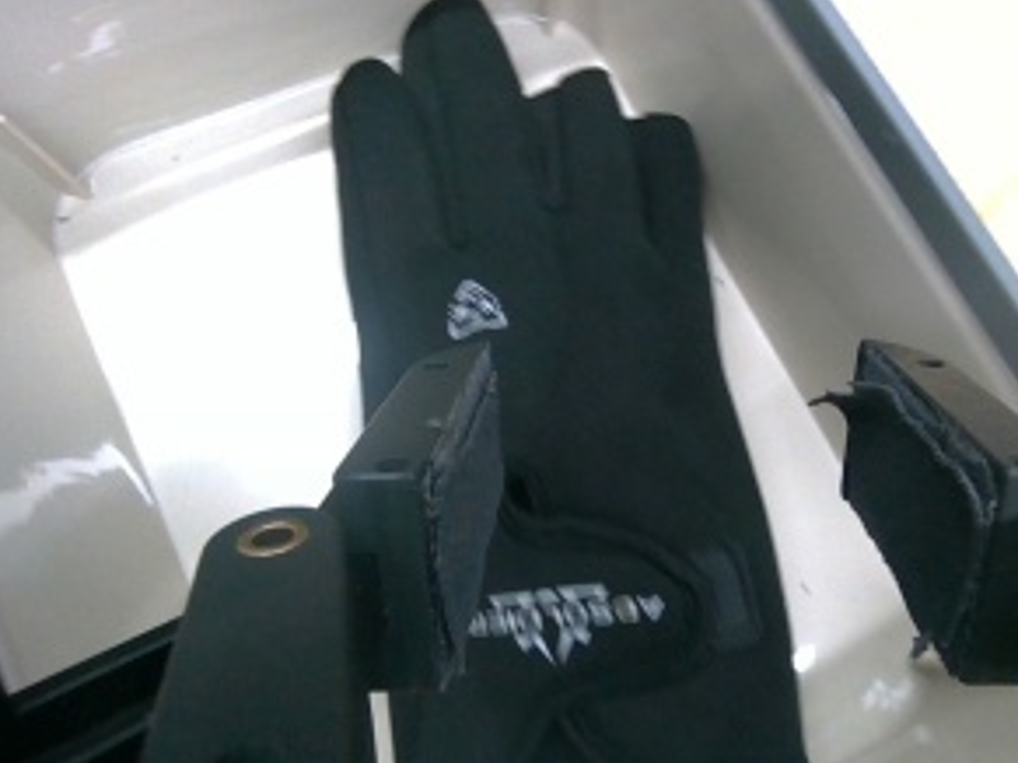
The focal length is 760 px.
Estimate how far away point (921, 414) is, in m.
0.091
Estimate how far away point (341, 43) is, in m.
0.223
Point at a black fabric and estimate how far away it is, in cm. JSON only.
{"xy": [519, 197], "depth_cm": 20.0}
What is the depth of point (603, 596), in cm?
16.9
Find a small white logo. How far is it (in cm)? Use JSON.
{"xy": [571, 610], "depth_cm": 16.8}
